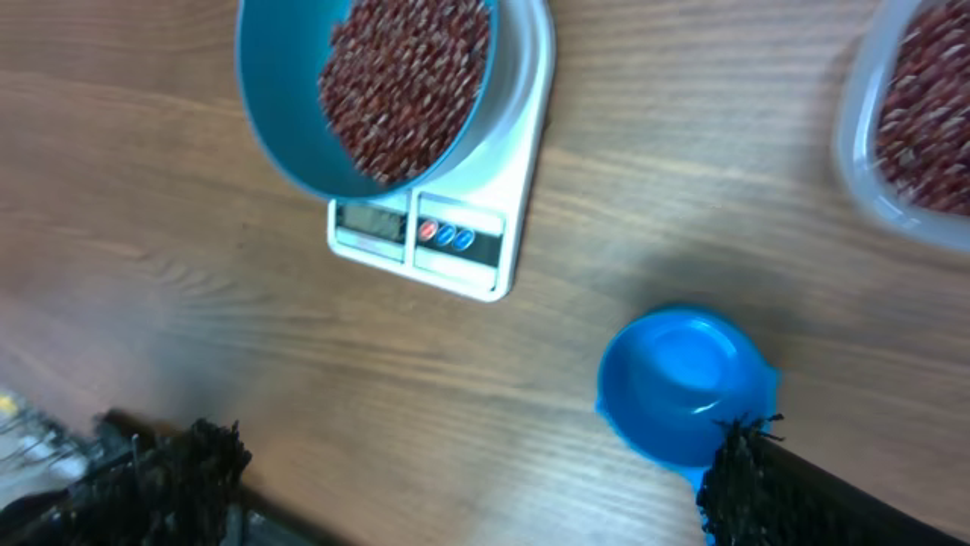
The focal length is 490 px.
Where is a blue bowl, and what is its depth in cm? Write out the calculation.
Pixel: (688, 378)
Endpoints: (626, 442), (740, 330)
Span in pixels = sqrt((740 - 626)**2 + (442 - 330)**2) = 160 px
True span ~ 8.7 cm
Depth = focal length * true span / span in pixels = 490 * 8.7 / 160 = 26.6 cm
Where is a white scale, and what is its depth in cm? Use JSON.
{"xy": [435, 234], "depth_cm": 34.4}
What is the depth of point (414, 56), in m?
0.293
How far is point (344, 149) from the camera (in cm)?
31.9
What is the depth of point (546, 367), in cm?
34.1
